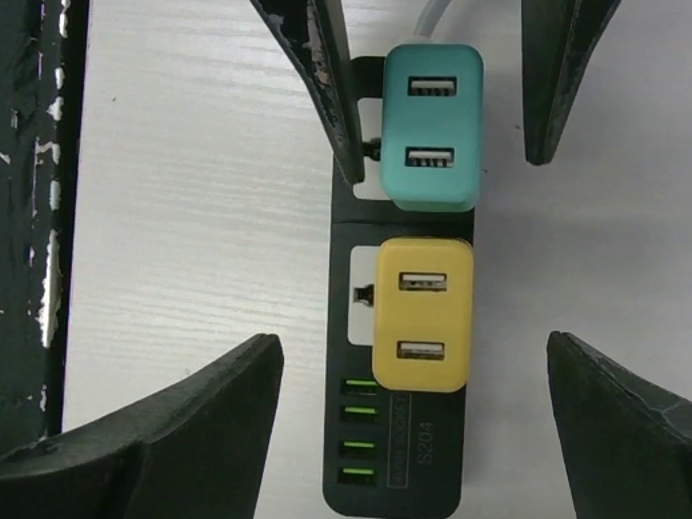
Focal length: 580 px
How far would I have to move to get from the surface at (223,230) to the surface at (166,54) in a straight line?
0.073 m.
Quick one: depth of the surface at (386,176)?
0.149 m.
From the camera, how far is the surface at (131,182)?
0.243 m.
